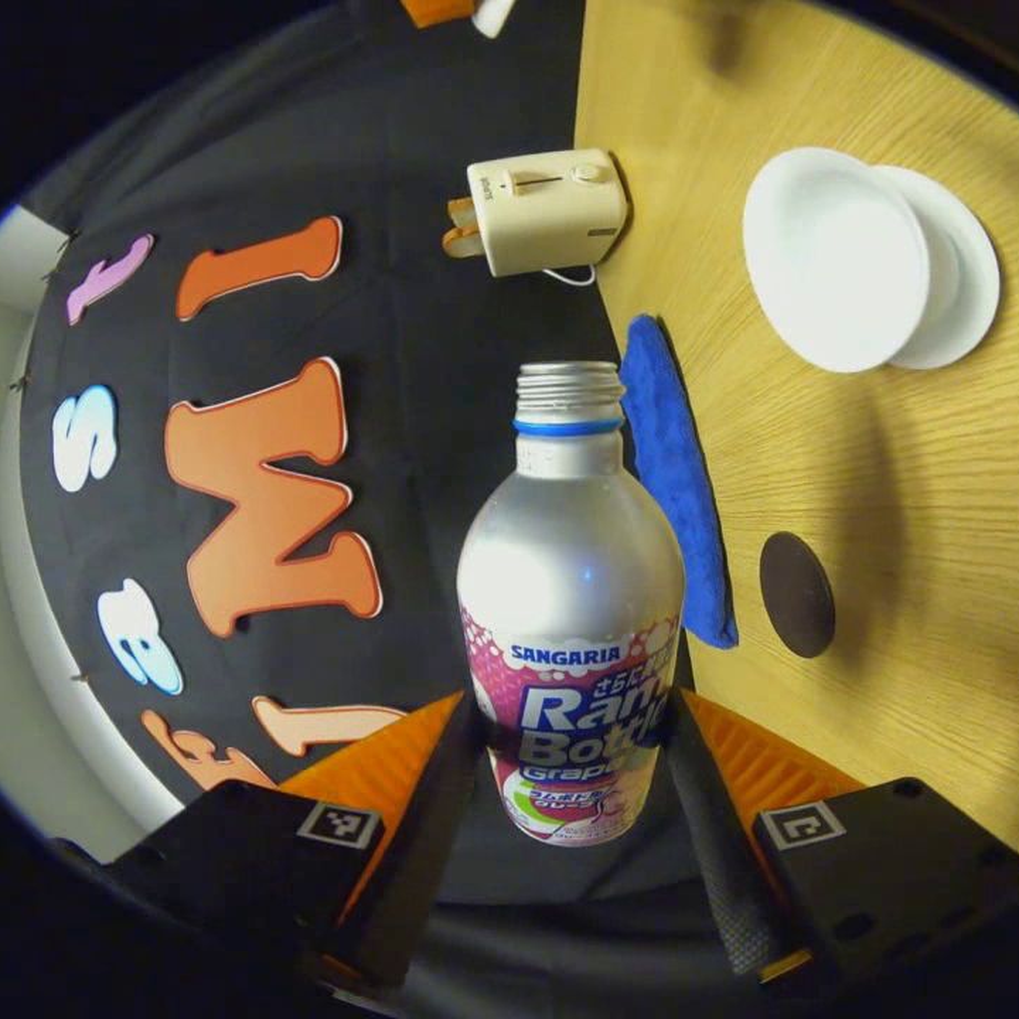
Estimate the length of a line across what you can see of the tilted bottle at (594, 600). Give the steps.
Physical span ≈ 5.2 cm
Opposite edges: (461, 617), (683, 590)
Span in the image = √((683 − 461)² + (617 − 590)²) = 224 px
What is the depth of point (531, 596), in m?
0.092
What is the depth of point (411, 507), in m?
0.481
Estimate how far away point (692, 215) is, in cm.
25.1
